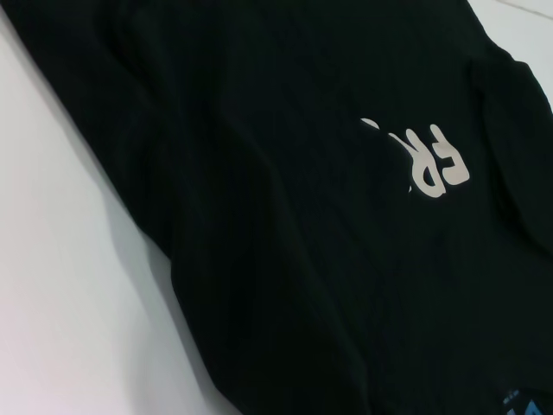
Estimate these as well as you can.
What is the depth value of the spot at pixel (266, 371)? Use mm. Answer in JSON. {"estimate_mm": 197}
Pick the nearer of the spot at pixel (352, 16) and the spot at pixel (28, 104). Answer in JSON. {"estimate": "spot at pixel (28, 104)"}
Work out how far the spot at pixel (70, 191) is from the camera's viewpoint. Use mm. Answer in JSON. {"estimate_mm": 200}
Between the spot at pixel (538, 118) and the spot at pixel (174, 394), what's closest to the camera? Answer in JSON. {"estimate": "spot at pixel (174, 394)"}
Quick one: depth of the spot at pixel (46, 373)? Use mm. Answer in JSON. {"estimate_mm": 169}
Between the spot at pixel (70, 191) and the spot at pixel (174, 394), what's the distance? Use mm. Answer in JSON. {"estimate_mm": 85}
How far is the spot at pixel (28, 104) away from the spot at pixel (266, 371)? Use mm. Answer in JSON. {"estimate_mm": 137}
